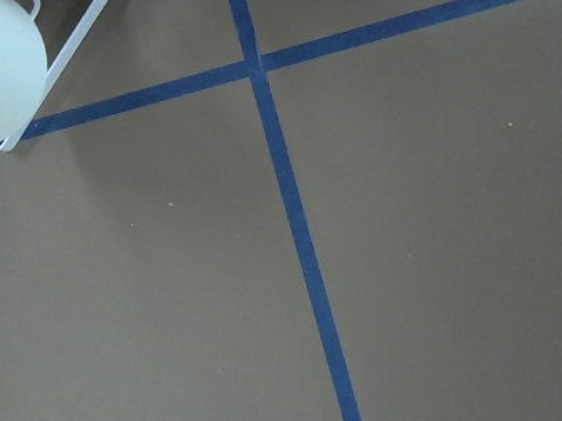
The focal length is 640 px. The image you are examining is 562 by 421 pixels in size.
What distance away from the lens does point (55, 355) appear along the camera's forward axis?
14.49 inches

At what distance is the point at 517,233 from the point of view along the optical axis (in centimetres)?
36.2

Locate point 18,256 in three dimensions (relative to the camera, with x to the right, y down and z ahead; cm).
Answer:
(-15.3, 2.7, 36.5)

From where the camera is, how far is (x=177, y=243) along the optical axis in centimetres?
36.4

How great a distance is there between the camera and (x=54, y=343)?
0.368 meters

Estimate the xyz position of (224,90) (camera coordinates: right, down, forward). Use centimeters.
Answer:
(-3.2, -6.8, 36.0)

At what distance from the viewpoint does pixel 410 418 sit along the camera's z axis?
36.8 cm

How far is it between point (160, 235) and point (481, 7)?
217mm

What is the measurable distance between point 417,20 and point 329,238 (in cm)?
12.9

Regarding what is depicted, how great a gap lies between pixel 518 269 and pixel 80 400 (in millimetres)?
258

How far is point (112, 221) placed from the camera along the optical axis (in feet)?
1.194

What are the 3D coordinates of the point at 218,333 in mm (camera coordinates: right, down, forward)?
(-36, 70, 367)

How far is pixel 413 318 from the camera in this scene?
1.199 ft

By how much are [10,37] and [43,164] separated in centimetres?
12.1

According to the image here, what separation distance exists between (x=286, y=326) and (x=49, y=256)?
14.3 cm

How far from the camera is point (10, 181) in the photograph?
363mm

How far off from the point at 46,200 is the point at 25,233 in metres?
0.023

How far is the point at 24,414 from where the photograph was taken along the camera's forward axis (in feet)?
1.214
